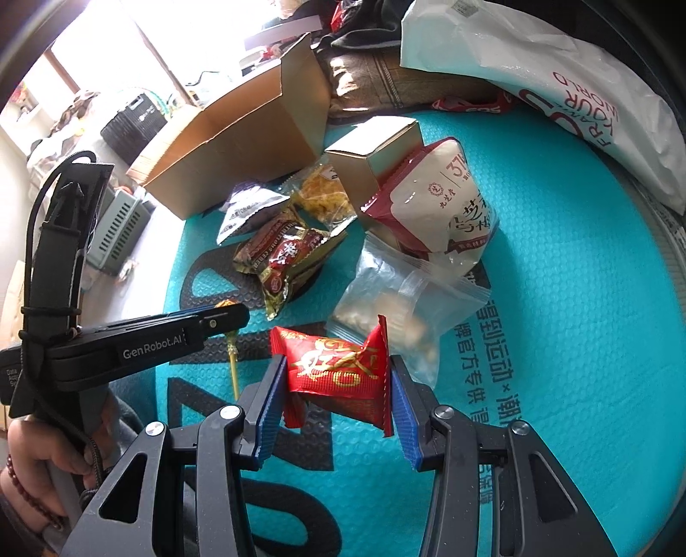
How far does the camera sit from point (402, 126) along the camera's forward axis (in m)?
0.117

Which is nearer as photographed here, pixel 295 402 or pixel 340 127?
pixel 295 402

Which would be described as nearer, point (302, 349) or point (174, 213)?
point (302, 349)

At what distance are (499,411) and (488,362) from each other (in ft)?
0.112

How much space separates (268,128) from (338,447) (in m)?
0.272

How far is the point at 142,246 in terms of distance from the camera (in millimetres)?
1111

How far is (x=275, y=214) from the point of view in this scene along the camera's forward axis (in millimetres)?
204

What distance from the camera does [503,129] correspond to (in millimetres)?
225

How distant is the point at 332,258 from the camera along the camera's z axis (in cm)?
21.7

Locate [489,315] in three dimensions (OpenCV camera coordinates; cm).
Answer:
(10.5, 1.6, 16.1)

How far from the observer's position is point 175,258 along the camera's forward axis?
0.297 meters

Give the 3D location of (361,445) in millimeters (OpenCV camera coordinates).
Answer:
(14, 97, 147)

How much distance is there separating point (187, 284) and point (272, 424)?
235mm

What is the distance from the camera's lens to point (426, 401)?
81 millimetres

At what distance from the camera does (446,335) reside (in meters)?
0.165

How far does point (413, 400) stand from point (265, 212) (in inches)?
6.72

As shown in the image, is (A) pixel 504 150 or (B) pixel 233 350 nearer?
(B) pixel 233 350
